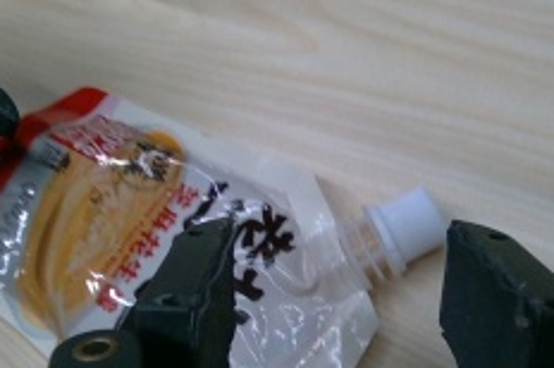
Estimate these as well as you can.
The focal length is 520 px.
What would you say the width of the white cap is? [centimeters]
1.8 cm.

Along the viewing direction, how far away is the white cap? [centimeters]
14.6 cm.

